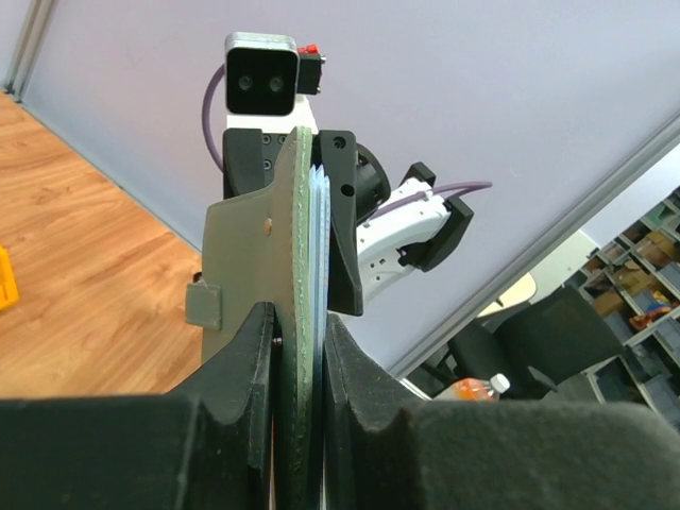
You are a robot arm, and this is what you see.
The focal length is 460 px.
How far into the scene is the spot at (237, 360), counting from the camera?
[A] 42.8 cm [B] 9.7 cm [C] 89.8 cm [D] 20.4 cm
B
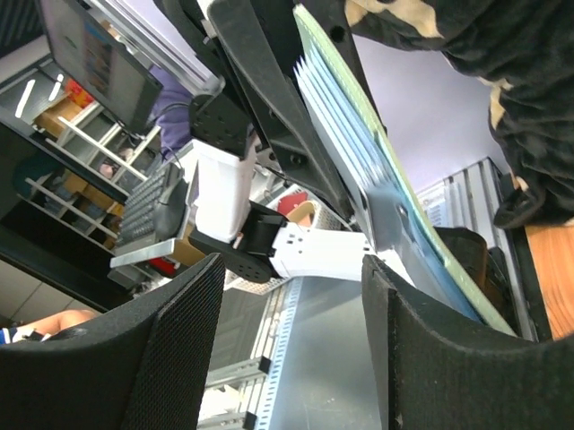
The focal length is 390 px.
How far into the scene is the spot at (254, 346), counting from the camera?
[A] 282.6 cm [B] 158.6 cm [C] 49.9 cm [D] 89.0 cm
D
